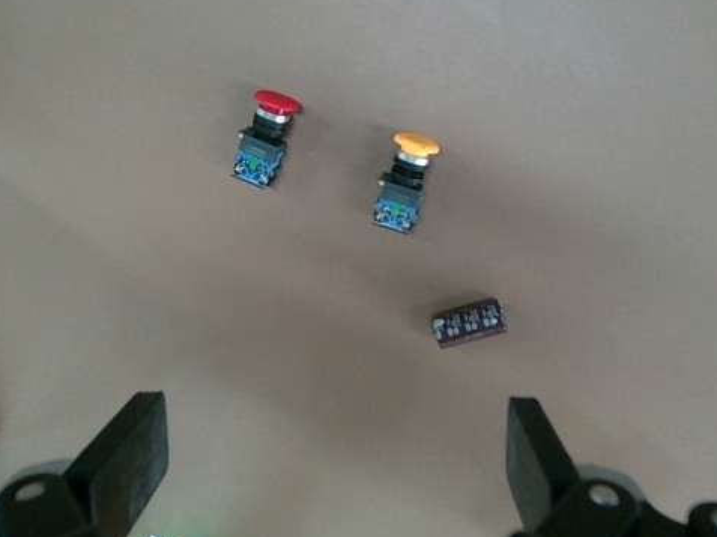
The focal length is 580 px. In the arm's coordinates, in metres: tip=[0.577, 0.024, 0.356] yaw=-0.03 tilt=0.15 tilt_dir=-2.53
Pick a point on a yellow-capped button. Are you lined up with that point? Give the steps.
Yellow-capped button: pixel (415, 145)
Where the gripper would land: (412, 190)
Gap right in the picture ~ 0.004 m
Gap up in the picture ~ 0.038 m
Picture right, in the arm's axes = (cos(yaw), sin(yaw)) = (cos(-0.03), sin(-0.03)) = (1.000, -0.030)
Picture up, in the arm's axes = (-sin(yaw), cos(yaw)) = (0.030, 1.000)
Move = gap right * picture right + gap up * picture up = 0.004 * (1.000, -0.030) + 0.038 * (0.030, 1.000) = (0.005, 0.038) m
Goal = tip + move = (0.577, 0.024) + (0.005, 0.038) = (0.582, 0.062) m
Length of the move = sqrt(0.005**2 + 0.038**2) = 0.038 m
Lined up (within 0.02 m)? 0.038 >= 0.02, so no
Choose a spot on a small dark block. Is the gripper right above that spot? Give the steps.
Small dark block: pixel (475, 321)
Where the gripper would land: (412, 190)
Gap right in the picture ~ 0.057 m
Gap up in the picture ~ -0.117 m
Picture right, in the arm's axes = (cos(yaw), sin(yaw)) = (cos(-0.03), sin(-0.03)) = (1.000, -0.030)
Picture up, in the arm's axes = (-sin(yaw), cos(yaw)) = (0.030, 1.000)
Move = gap right * picture right + gap up * picture up = 0.057 * (1.000, -0.030) + (-0.117) * (0.030, 1.000) = (0.053, -0.119) m
Goal = tip + move = (0.577, 0.024) + (0.053, -0.119) = (0.630, -0.095) m
Length of the move = sqrt(0.053**2 + (-0.119)**2) = 0.130 m
Lined up (within 0.02 m)? 0.130 >= 0.02, so no
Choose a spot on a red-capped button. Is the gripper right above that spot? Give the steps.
Red-capped button: pixel (275, 103)
Where the gripper would land: (412, 190)
Gap right in the picture ~ -0.112 m
Gap up in the picture ~ 0.073 m
Picture right, in the arm's axes = (cos(yaw), sin(yaw)) = (cos(-0.03), sin(-0.03)) = (1.000, -0.030)
Picture up, in the arm's axes = (-sin(yaw), cos(yaw)) = (0.030, 1.000)
Move = gap right * picture right + gap up * picture up = -0.112 * (1.000, -0.030) + 0.073 * (0.030, 1.000) = (-0.110, 0.076) m
Goal = tip + move = (0.577, 0.024) + (-0.110, 0.076) = (0.467, 0.100) m
Length of the move = sqrt((-0.110)**2 + 0.076**2) = 0.134 m
Lined up (within 0.02 m)? 0.134 >= 0.02, so no
